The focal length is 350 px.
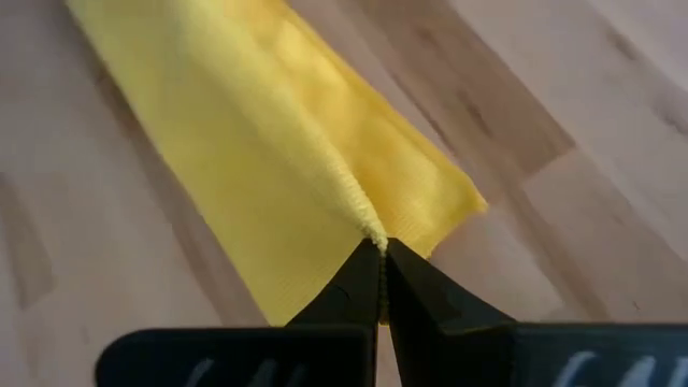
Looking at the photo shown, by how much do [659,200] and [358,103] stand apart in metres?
0.131

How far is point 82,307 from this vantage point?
0.644 feet

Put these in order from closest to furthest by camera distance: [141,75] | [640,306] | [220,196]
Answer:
[640,306]
[220,196]
[141,75]

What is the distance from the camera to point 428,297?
68mm

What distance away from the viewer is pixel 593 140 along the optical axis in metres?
0.145

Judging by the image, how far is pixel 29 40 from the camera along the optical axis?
0.777 ft

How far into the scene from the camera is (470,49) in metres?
0.163

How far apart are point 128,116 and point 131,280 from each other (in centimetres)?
9.6

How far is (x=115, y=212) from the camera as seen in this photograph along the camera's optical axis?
20.0 cm

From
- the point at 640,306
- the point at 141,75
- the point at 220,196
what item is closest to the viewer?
the point at 640,306

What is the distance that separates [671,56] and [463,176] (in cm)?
9.7

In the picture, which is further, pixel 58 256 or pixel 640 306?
pixel 58 256

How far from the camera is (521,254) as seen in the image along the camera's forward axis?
0.146 meters

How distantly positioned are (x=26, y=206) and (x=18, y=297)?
2.17 inches

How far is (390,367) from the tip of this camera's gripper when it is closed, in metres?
0.072

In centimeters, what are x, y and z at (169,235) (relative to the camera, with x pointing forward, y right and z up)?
(18.9, -9.7, -2.2)

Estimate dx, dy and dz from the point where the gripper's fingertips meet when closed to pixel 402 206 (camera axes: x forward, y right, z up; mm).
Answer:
(43, 14, 13)

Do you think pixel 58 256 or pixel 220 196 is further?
pixel 58 256

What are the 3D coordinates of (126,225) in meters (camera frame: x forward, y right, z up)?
(0.197, -0.126, -0.017)

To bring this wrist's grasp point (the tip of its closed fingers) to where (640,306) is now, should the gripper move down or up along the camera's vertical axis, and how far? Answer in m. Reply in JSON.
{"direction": "down", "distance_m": 0.025}

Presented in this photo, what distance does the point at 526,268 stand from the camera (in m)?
0.145

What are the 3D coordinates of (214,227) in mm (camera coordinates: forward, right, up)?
(182, -69, -17)

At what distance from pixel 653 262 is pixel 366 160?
0.121m

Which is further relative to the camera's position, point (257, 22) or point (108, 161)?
point (108, 161)

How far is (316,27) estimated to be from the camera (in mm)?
184

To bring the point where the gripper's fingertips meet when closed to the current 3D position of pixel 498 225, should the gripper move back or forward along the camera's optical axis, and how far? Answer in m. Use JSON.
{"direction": "forward", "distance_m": 0.041}

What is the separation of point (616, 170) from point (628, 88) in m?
0.036
